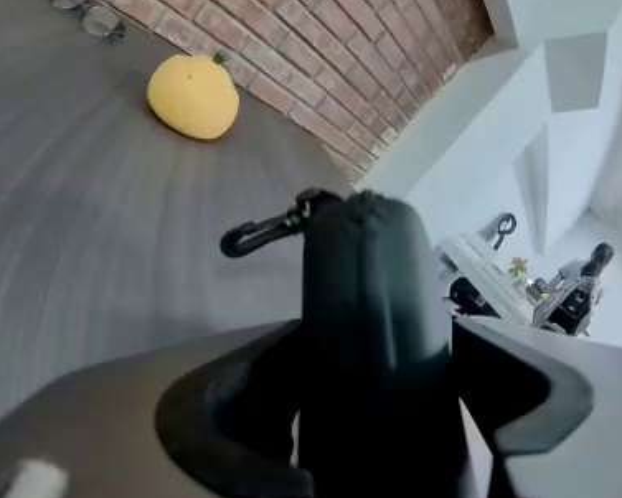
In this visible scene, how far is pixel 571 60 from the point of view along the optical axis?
0.351 meters

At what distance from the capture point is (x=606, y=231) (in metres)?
2.483

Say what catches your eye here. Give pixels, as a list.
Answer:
- small black clip [261, 231]

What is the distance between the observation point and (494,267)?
3.333 ft

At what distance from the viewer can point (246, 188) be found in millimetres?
255

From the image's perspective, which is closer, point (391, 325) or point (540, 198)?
point (391, 325)

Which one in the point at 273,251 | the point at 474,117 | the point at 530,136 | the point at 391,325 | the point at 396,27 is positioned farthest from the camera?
the point at 530,136

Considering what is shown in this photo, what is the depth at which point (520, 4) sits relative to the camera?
0.311 meters

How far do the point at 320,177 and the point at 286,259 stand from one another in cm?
25.3

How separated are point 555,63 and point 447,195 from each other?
2.013ft

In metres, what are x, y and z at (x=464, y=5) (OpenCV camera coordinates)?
(0.400, -0.708, 0.413)

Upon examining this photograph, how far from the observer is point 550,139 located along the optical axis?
799 mm

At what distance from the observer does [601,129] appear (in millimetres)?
973

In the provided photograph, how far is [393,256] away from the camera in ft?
0.299

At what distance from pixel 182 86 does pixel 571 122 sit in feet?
5.666

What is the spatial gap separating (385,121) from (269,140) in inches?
18.20

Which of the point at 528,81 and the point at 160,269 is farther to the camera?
the point at 528,81

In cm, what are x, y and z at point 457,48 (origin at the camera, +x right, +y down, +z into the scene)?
(42.6, -62.8, 52.3)
